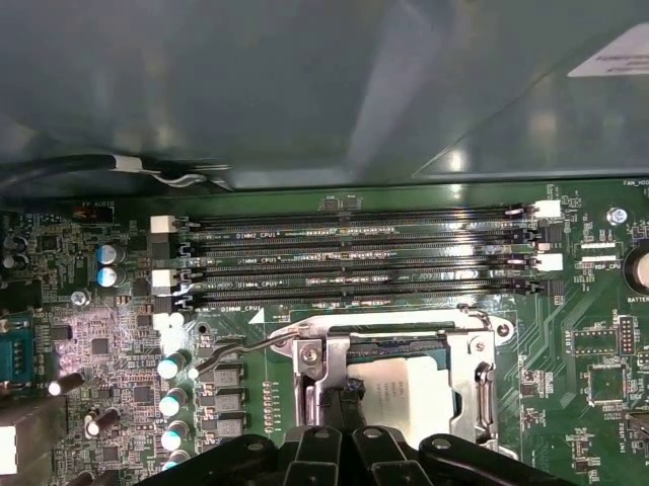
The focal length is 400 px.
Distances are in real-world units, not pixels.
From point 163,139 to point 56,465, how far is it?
0.496 feet

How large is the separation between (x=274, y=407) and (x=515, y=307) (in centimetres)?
11.2

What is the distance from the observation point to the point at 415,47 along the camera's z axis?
0.061 m

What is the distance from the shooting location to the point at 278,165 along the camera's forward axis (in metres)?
0.142

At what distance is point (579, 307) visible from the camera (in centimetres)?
17.3

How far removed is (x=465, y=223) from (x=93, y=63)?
144 millimetres

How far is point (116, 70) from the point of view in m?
0.068

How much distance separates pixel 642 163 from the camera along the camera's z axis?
15.3 centimetres

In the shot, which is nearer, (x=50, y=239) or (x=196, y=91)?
(x=196, y=91)

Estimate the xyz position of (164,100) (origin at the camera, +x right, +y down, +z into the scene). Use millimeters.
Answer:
(-32, -30, 82)

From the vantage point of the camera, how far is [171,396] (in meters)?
0.161

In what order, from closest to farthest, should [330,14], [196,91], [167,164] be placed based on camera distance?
[330,14]
[196,91]
[167,164]

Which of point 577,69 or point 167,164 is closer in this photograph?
point 577,69

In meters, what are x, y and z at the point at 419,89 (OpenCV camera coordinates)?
(0.018, -0.031, 0.077)

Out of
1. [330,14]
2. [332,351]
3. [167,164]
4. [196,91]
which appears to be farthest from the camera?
[332,351]

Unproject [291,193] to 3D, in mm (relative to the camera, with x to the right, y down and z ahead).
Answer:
(-13, -23, 169)

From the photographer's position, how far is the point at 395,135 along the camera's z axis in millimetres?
106

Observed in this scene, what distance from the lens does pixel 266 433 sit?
6.70 inches

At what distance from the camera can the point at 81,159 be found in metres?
0.114

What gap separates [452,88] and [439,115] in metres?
0.015

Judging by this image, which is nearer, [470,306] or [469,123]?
[469,123]

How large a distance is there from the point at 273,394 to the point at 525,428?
0.360 ft

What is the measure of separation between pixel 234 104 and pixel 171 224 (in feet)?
0.265
